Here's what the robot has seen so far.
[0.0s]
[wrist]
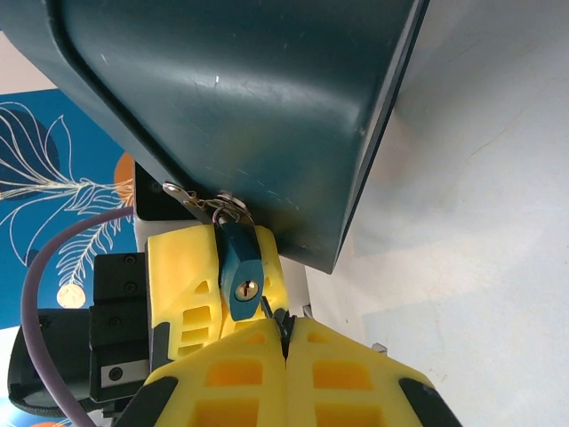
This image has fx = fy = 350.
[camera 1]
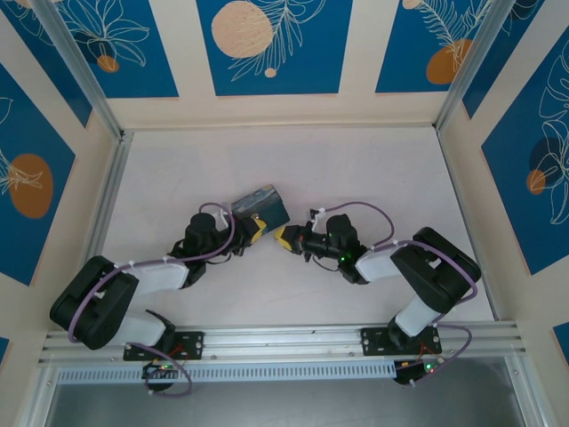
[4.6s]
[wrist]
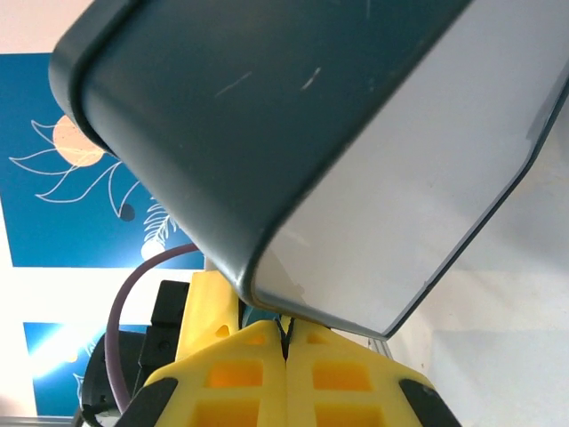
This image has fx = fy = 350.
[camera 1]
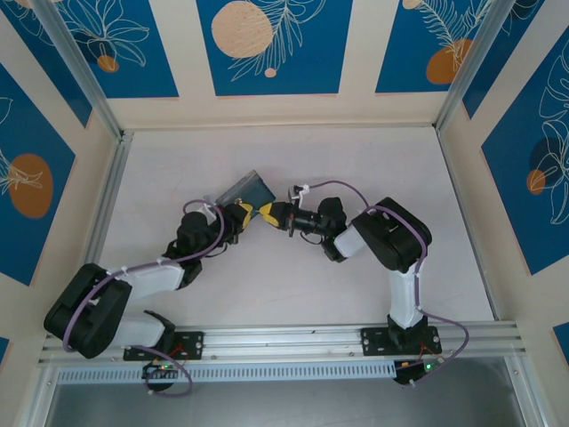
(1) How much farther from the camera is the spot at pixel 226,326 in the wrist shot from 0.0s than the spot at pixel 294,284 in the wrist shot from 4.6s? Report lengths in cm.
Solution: 6
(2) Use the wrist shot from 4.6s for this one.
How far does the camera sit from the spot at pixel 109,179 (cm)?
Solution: 67
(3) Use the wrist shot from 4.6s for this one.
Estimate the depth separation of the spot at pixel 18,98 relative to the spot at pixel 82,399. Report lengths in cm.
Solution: 42
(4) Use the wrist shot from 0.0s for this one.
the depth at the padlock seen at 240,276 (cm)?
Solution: 11
